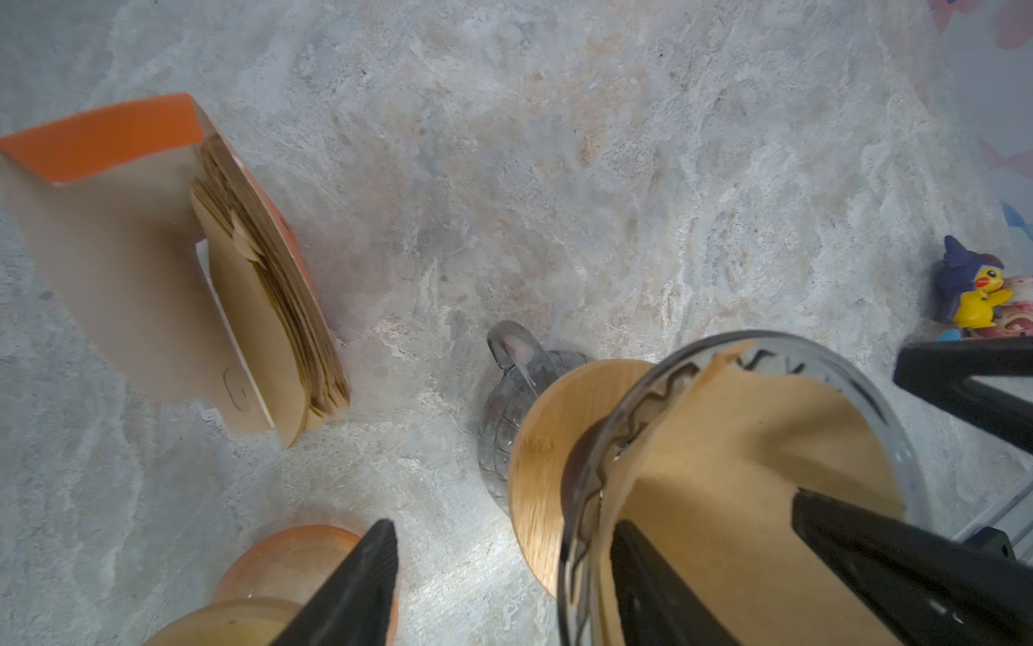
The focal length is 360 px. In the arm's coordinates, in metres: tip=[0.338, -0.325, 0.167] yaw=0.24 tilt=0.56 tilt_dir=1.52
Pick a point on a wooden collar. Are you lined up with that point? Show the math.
Wooden collar: at (547, 447)
Going straight down, the gripper lands at: (464, 426)
Gap right in the image ≈ 0.026 m
Gap up in the image ≈ 0.010 m, ignoring height (the point only appears below the landing spot because of the viewpoint)
Image right, in the arm's axes = (cos(yaw), sin(yaw)) = (cos(0.24), sin(0.24)) = (0.971, 0.238)
Image up, in the arm's axes = (-sin(yaw), cos(yaw)) = (-0.238, 0.971)
Move = gap right × image right + gap up × image up = 0.026 × (0.971, 0.238) + 0.010 × (-0.238, 0.971) = (0.023, 0.016) m
Goal = tip + move = (0.338, -0.325) + (0.023, 0.016) = (0.361, -0.309) m
Distance to move = √(0.023² + 0.016²) = 0.028 m
Lined up (within 0.02 m)? 0.028 ≥ 0.02, so no
